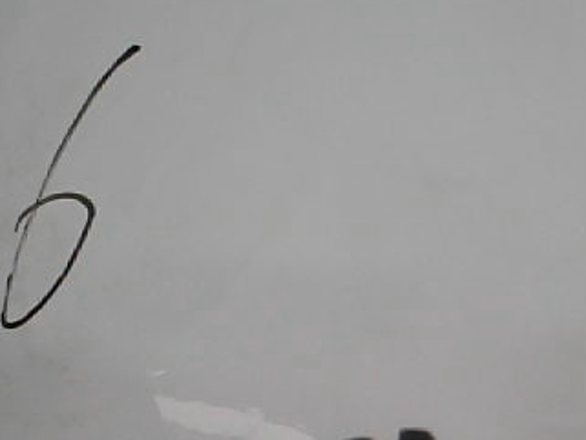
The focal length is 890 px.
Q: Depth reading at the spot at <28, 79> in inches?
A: 14.5
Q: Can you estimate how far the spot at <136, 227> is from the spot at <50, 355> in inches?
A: 2.1
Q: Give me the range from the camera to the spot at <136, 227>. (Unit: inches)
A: 12.3
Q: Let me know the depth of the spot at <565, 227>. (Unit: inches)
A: 8.9
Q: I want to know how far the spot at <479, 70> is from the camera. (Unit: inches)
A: 10.0
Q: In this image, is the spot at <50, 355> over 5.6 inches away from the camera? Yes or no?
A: yes
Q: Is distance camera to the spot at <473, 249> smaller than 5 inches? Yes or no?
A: no
